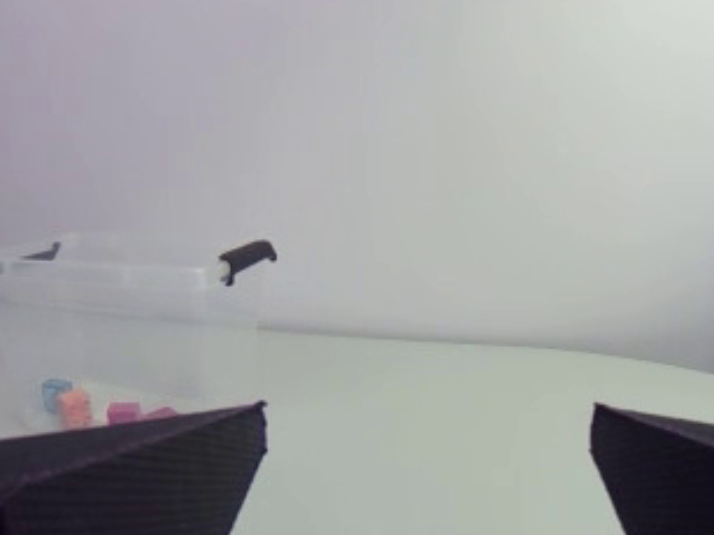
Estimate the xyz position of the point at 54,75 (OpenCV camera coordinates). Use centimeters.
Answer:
(-57.5, -35.3, 82.6)

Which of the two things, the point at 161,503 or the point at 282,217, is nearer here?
the point at 161,503

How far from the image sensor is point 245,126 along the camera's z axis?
79.1cm

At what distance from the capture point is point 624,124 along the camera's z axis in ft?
2.30

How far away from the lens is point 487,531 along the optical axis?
0.35 meters

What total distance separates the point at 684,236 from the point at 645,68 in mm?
272

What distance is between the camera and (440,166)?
2.486 ft

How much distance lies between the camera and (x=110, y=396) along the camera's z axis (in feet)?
1.39

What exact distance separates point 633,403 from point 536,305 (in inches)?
9.90

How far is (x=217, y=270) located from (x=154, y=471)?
1.114 feet

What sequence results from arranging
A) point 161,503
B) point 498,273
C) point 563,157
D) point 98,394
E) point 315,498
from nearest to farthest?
point 161,503 < point 315,498 < point 98,394 < point 563,157 < point 498,273

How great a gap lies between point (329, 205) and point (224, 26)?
0.34m

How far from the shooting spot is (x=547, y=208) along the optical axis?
29.32 inches

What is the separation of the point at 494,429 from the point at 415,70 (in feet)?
1.68

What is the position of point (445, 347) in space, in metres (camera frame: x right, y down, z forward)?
(0.128, 0.117, 0.758)

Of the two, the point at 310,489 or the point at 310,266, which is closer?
the point at 310,489

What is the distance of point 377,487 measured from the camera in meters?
0.41

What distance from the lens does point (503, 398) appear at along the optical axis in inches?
23.05

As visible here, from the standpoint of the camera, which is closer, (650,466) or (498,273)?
(650,466)

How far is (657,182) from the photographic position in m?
0.71

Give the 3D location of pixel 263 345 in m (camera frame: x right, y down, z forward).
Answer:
(-0.136, 0.111, 0.753)

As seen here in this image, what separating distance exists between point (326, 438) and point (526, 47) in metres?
0.60

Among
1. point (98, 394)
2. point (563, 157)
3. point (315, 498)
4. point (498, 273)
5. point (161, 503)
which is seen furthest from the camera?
point (498, 273)
